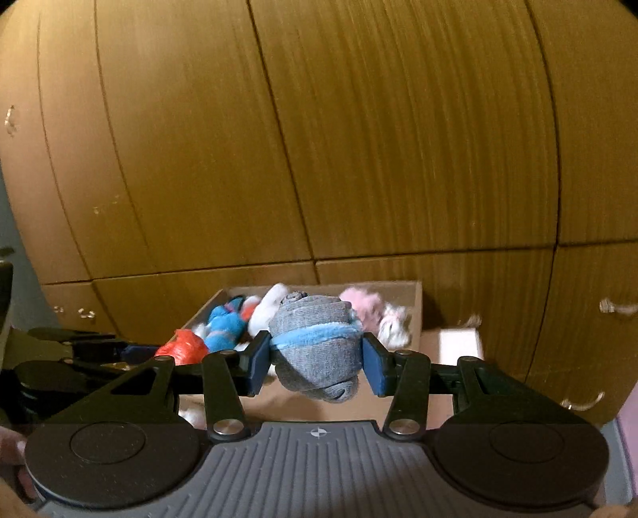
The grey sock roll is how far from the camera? 121mm
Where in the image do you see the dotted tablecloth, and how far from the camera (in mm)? Dotted tablecloth not found
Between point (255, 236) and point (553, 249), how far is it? 393mm
